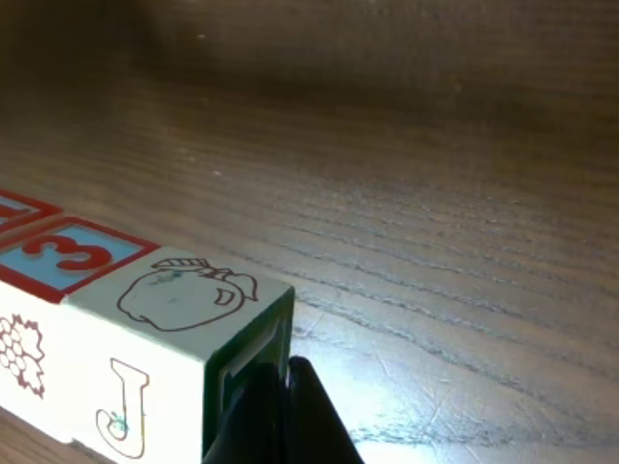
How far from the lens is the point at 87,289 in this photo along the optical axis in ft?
0.306

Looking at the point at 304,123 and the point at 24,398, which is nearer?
the point at 24,398

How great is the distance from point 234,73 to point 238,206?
0.054 m

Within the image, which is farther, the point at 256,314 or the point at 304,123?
the point at 304,123

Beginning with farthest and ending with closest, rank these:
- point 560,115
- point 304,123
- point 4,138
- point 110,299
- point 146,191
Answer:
point 4,138
point 146,191
point 304,123
point 560,115
point 110,299

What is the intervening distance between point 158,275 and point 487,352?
0.130 meters

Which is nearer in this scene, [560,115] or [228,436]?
[228,436]

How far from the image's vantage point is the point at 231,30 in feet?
0.701

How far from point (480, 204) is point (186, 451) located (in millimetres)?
136

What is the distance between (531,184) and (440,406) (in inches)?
3.28

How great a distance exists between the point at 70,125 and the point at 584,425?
0.239 m

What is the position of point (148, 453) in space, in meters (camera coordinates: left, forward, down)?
(0.026, 0.088, 0.036)

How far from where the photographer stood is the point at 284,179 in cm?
21.0

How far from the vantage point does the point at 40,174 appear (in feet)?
0.832

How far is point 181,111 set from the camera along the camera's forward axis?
22.4 centimetres

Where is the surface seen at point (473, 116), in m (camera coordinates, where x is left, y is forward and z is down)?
(-0.056, 0.186, -0.039)

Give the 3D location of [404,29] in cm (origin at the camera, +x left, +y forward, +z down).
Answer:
(-3.3, 19.1, -7.2)

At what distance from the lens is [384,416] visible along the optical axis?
0.204 metres

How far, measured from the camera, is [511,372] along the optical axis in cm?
18.8

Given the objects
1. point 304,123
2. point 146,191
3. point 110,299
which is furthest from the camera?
point 146,191

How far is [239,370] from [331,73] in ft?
0.461

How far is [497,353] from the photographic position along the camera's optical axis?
0.189 m

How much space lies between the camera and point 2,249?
10.4 centimetres
